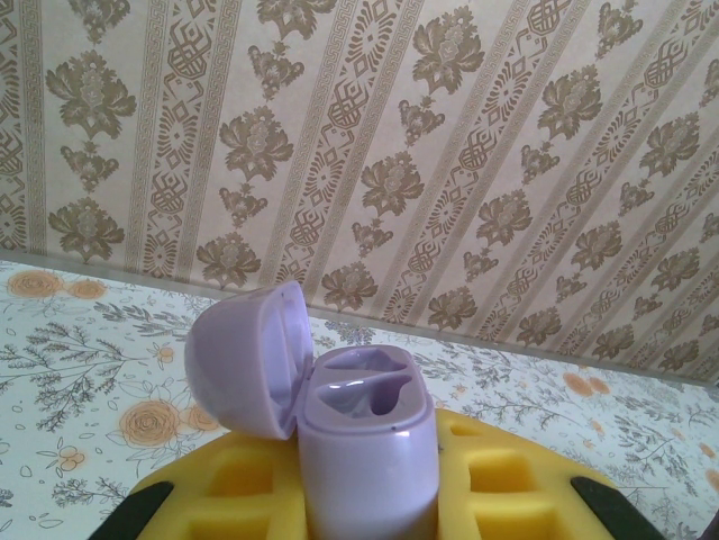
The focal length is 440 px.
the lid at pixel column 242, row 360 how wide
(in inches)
0.9 inches
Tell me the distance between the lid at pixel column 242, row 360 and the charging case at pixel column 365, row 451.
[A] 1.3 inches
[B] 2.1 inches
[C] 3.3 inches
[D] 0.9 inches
D
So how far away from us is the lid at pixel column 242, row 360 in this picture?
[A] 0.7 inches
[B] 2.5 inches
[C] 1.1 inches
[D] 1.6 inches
B
